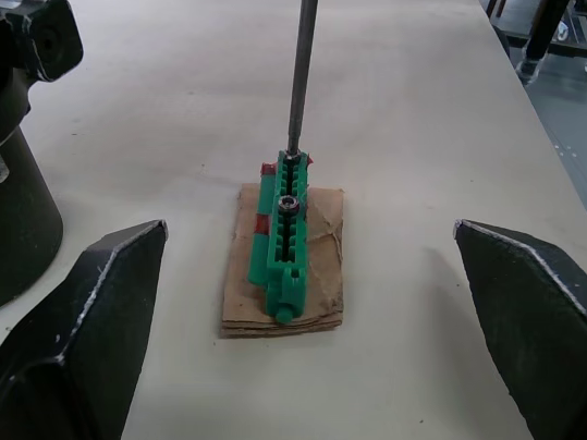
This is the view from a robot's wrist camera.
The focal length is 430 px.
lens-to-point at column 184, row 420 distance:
84 millimetres.
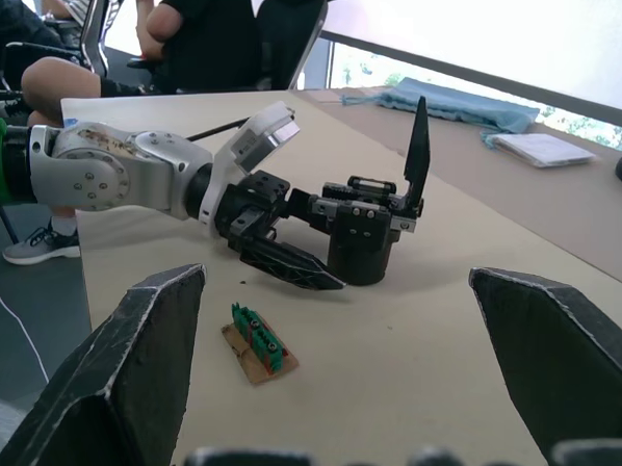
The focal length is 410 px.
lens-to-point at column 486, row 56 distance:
1023 millimetres.
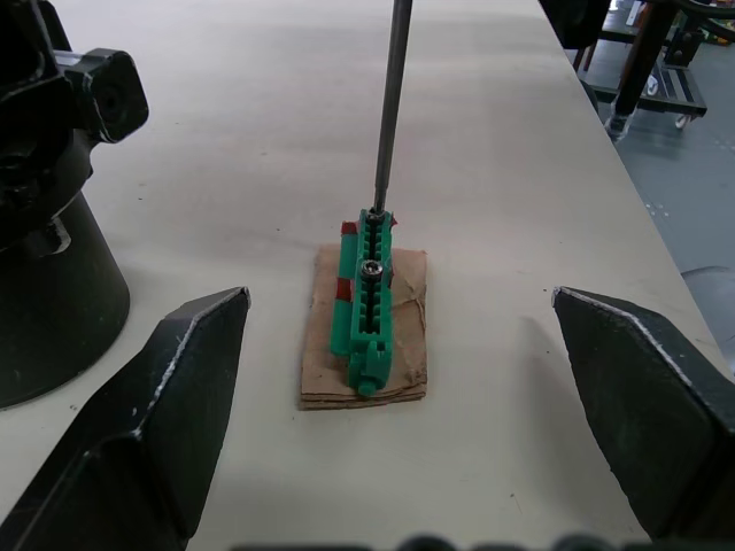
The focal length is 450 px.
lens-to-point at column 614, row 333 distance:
78 millimetres.
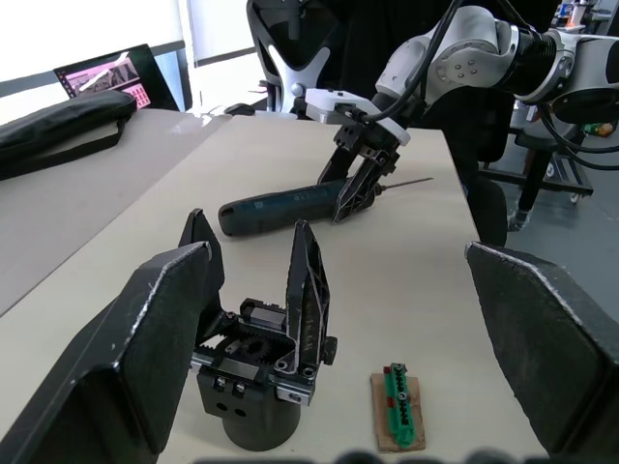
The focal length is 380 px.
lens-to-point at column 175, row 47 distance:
1333 millimetres.
